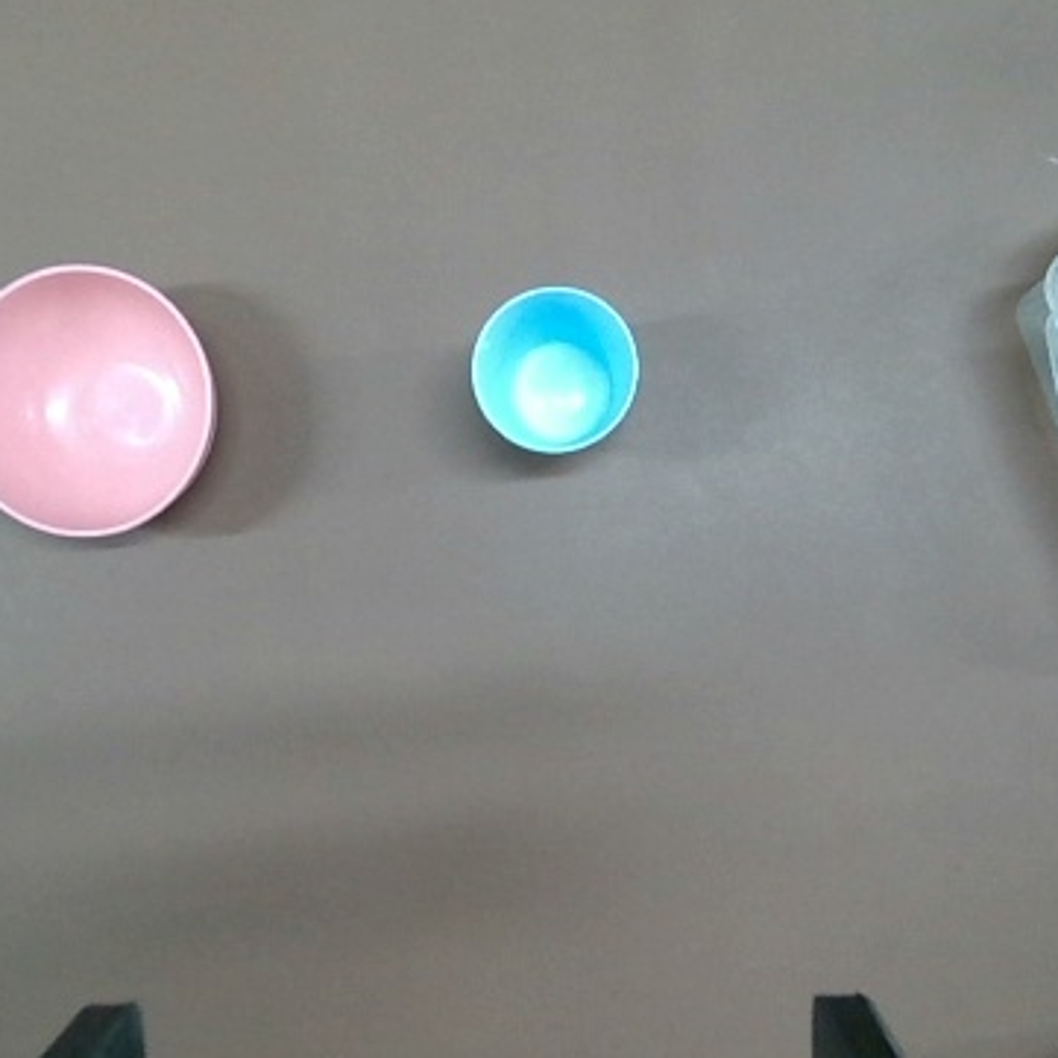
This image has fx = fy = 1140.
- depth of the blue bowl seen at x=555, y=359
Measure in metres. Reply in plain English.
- Roughly 0.59 meters from the viewpoint.
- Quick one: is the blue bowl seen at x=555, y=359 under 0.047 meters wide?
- No
